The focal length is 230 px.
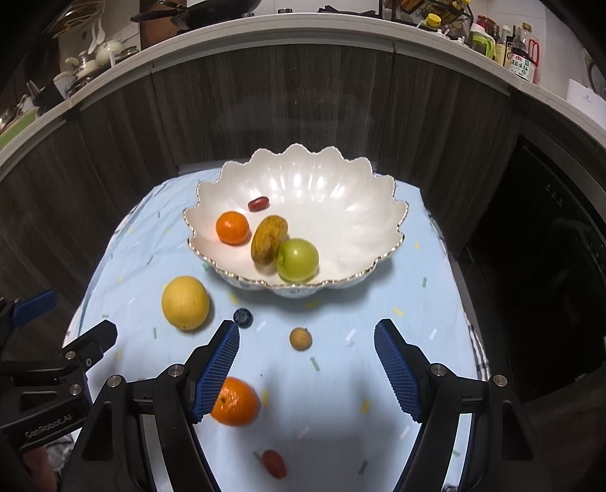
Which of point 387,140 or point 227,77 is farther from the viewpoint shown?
point 387,140

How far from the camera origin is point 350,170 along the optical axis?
0.35 m

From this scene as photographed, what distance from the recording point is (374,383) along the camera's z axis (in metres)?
0.20

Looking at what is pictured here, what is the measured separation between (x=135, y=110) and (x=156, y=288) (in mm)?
556

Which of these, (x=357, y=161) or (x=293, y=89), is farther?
(x=293, y=89)

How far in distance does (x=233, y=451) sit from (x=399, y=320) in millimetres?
221

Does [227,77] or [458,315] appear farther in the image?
[227,77]

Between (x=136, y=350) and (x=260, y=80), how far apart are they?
1.844 ft

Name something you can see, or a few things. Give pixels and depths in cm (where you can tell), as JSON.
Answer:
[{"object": "blueberry", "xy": [242, 317], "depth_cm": 23.8}, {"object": "red grape", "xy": [274, 463]}, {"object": "large yellow citrus", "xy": [185, 302], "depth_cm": 21.2}, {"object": "small tan longan", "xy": [300, 339], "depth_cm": 21.8}, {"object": "white scalloped bowl", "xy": [341, 204], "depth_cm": 35.7}, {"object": "dark appliance", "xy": [549, 265]}]

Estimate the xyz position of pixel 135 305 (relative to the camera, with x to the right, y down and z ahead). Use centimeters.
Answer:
(-22.9, 6.0, 24.8)

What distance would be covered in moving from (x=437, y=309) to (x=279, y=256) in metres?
0.20

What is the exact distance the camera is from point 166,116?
1.486 ft

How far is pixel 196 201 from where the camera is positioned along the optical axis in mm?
383

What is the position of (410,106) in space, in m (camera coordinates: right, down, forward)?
(0.250, -0.371, 0.431)

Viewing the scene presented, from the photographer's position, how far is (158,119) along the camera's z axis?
45.6 centimetres

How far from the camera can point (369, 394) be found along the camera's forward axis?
0.19 metres

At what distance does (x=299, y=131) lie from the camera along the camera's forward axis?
0.52 m

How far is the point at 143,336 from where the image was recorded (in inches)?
8.78
